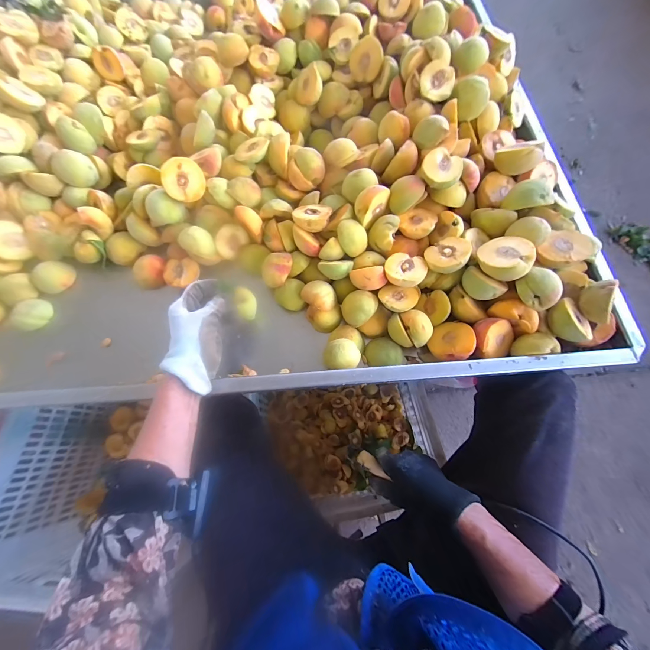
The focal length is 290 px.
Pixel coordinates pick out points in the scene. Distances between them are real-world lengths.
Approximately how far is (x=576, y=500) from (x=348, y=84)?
43.35 inches

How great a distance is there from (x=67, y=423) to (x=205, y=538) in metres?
0.470

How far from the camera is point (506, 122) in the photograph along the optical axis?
0.553m

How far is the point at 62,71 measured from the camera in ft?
2.029

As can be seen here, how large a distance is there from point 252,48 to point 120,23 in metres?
0.371

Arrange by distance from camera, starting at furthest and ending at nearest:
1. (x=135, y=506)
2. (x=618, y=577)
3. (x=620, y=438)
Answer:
(x=620, y=438) → (x=618, y=577) → (x=135, y=506)

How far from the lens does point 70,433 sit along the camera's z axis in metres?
0.681

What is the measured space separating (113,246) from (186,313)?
0.883 feet

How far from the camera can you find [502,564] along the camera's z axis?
32.2 cm

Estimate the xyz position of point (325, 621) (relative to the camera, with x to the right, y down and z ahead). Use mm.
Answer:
(0, 306, 298)

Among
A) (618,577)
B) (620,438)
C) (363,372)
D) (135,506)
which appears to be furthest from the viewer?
(620,438)

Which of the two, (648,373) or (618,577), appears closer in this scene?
(618,577)

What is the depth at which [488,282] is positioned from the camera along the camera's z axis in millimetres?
411

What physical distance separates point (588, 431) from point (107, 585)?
3.450ft

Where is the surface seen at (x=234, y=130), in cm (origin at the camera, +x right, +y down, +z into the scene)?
(-16.8, -36.1, 53.6)

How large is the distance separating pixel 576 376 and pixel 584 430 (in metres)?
0.167

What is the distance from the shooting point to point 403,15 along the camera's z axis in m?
0.600

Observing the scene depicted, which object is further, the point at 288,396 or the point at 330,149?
the point at 288,396

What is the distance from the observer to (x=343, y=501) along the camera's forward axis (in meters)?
0.587

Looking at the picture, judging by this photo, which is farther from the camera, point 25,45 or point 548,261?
point 25,45

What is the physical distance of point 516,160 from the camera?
45.6 centimetres

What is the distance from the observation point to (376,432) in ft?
2.105

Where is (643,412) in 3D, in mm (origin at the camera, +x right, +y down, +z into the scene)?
(889, 245, 806)
